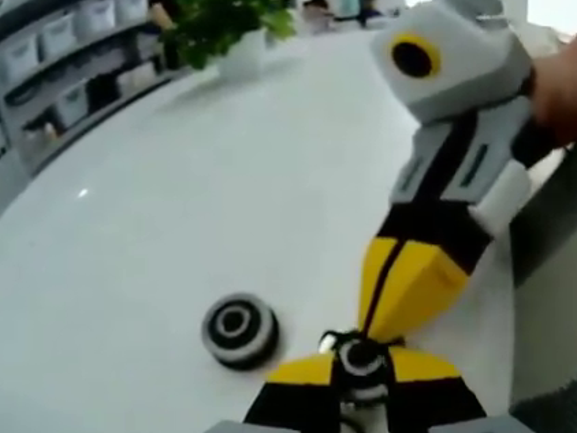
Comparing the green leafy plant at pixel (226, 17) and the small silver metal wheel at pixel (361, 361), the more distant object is the green leafy plant.
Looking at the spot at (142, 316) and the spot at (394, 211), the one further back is the spot at (142, 316).
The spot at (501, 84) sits 9.9 centimeters from the camera.
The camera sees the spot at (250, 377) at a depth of 14.2 centimeters.
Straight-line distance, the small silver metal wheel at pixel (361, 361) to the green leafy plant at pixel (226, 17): 73.3 centimeters.
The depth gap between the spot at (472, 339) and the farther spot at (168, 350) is 4.3 centimeters.
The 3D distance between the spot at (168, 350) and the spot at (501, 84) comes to 24.2 centimeters.
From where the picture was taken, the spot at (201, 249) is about 23.2 centimeters away.
